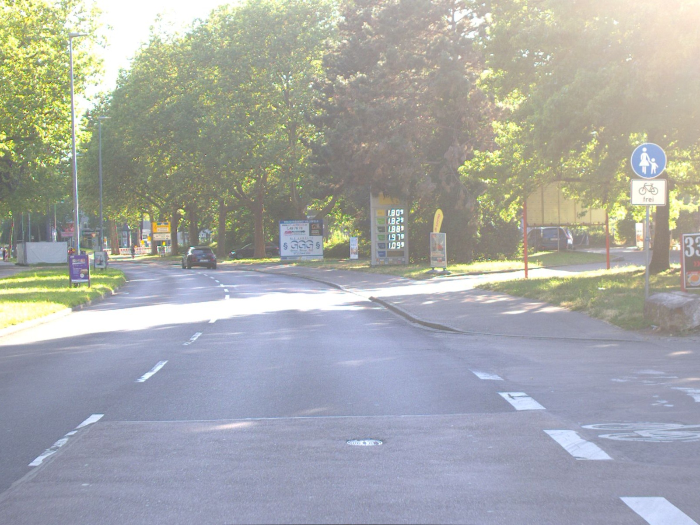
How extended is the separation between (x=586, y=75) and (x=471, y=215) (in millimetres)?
31913

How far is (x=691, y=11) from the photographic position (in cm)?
3047

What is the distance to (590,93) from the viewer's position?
30.9 metres

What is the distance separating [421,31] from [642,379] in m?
50.3

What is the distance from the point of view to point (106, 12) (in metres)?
72.3

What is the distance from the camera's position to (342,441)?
37.4 feet

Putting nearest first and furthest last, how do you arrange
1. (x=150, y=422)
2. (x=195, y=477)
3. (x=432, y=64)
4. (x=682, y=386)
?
(x=195, y=477), (x=150, y=422), (x=682, y=386), (x=432, y=64)

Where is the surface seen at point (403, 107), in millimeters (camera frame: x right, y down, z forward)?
(2236, -6478, 62952)

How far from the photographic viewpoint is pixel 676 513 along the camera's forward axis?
8.34m

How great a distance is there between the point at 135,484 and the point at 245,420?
349cm

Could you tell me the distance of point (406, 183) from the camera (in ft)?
235

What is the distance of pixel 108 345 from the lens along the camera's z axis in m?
23.3

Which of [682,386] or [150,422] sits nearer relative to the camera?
[150,422]

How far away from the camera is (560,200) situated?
4591 centimetres

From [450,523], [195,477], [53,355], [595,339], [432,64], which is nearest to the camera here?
[450,523]

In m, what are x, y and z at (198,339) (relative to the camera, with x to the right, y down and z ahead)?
(-2.42, 1.23, 23.91)

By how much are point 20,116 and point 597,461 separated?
61.1m

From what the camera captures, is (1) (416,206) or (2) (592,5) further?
(1) (416,206)

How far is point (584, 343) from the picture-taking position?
2267 centimetres

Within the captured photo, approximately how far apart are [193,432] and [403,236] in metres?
59.7

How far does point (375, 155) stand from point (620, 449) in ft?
179

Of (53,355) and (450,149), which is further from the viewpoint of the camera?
(450,149)

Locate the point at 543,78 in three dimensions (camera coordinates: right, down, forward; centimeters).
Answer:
(531, -501, 4111)
